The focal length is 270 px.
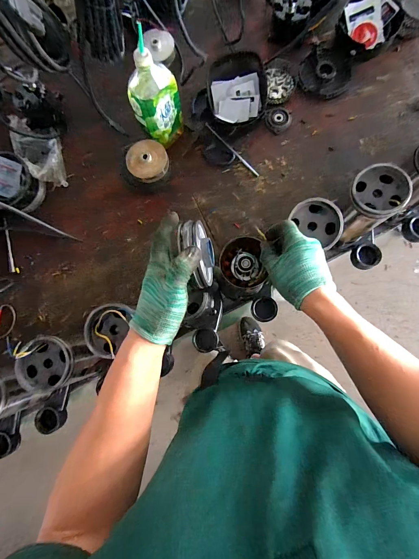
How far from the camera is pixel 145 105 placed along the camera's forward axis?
1.782 ft

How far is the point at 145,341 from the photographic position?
32.4 centimetres

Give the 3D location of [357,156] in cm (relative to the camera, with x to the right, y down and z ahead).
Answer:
(36.2, -30.1, 66.9)

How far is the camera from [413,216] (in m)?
0.594

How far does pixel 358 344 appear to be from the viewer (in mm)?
343

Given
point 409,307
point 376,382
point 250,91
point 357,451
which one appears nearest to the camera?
point 357,451

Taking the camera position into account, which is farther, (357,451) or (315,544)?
(357,451)

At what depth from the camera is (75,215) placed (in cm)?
67.6

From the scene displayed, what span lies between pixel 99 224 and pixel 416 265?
1.462 m

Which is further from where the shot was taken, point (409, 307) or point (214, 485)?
point (409, 307)

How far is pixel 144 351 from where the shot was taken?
12.98 inches

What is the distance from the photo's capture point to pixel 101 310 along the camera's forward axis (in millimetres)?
463

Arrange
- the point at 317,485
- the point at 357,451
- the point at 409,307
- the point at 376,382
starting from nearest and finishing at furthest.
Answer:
the point at 317,485 < the point at 357,451 < the point at 376,382 < the point at 409,307

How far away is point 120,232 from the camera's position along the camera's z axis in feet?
2.179

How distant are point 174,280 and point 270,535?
226 millimetres

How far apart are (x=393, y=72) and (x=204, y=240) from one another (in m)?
0.702

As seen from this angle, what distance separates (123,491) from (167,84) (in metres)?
0.674

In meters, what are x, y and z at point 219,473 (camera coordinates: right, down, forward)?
(0.009, 0.172, 0.244)

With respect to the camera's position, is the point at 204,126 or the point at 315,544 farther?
the point at 204,126

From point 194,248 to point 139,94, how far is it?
42.2cm

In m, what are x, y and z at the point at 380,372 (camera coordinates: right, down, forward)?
(0.208, 0.113, 0.333)

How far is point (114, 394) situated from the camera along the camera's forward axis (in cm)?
32.1

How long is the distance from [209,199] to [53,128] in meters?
0.427
